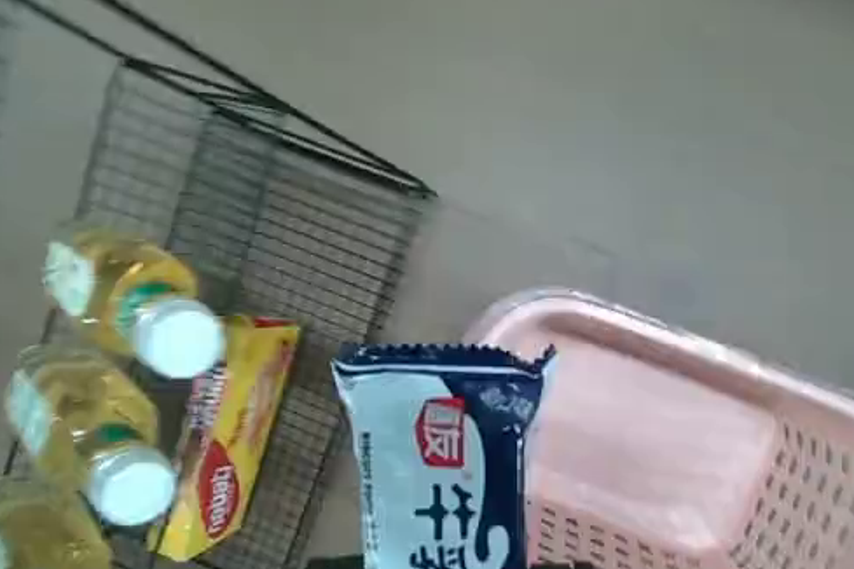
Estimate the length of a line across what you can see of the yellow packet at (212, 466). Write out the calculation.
True size ≈ 20.1 cm
Edges: (185, 559), (258, 318)
Size in the image = √((258 - 185)² + (559 - 318)²) = 252 px
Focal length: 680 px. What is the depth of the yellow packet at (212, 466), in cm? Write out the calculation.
Distance = focal length · true size / size in the image = 680 · 20.1 / 252 = 54.2 cm
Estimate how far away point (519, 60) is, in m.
0.562
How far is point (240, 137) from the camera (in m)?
0.583
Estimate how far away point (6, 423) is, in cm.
62.7
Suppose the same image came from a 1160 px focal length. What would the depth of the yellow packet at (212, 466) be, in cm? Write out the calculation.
Distance = focal length · true size / size in the image = 1160 · 20.1 / 252 = 92.5 cm
